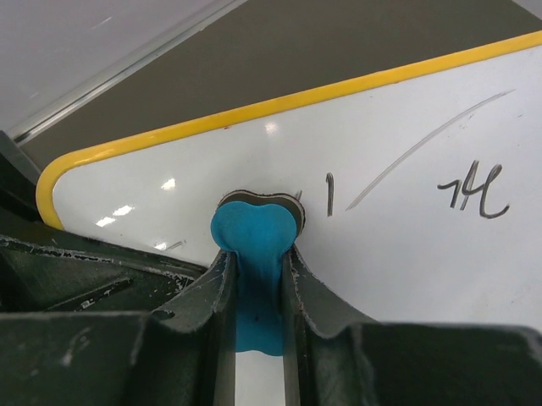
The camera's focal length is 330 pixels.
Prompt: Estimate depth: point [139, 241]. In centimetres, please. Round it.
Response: 15

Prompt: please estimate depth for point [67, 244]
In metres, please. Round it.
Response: 0.13

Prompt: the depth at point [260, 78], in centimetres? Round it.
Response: 33

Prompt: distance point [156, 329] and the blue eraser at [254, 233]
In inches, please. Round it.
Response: 3

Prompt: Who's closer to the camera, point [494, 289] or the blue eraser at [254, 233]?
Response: blue eraser at [254, 233]

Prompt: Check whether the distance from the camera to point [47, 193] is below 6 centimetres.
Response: no

